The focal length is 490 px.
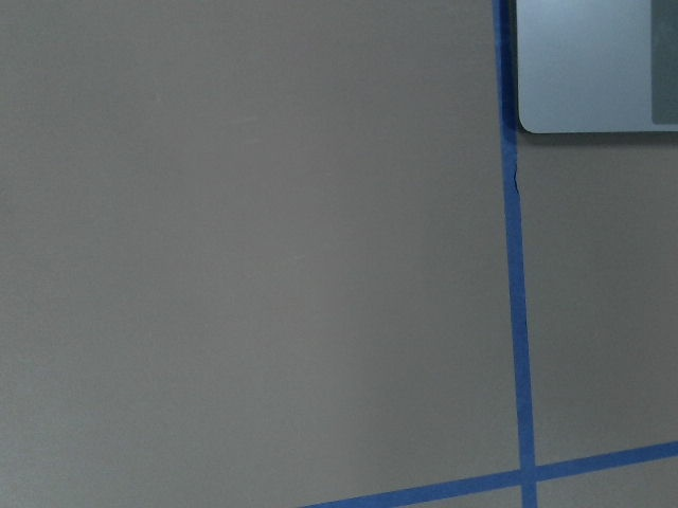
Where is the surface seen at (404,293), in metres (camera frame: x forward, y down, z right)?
(0.287, 0.022, 0.038)

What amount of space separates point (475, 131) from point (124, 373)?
0.787 ft

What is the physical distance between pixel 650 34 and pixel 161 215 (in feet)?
1.003

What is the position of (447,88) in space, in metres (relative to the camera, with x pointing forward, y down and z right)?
(0.284, -0.097, 0.063)

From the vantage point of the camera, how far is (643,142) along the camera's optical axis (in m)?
0.303

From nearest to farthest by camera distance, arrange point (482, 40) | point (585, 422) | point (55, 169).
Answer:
point (55, 169) → point (482, 40) → point (585, 422)

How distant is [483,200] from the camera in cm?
29.1

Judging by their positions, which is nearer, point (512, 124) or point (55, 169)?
point (55, 169)

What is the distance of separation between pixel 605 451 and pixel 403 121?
243mm

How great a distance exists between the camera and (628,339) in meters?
0.309

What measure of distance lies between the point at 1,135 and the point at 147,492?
206mm

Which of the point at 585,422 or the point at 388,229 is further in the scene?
the point at 585,422

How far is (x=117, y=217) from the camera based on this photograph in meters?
0.262

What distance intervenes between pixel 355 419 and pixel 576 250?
16.9 cm

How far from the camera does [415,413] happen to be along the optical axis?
29.2 cm

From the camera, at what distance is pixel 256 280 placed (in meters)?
0.274

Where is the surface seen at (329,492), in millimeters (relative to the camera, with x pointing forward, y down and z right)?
(287, 138, -5)

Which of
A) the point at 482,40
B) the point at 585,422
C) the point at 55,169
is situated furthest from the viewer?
the point at 585,422

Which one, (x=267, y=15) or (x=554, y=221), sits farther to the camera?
(x=554, y=221)

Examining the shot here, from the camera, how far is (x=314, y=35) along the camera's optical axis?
27.1 centimetres

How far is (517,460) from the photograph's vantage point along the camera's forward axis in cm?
30.3

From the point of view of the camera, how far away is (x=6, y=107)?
0.251 m

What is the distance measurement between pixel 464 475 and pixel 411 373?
2.88 inches
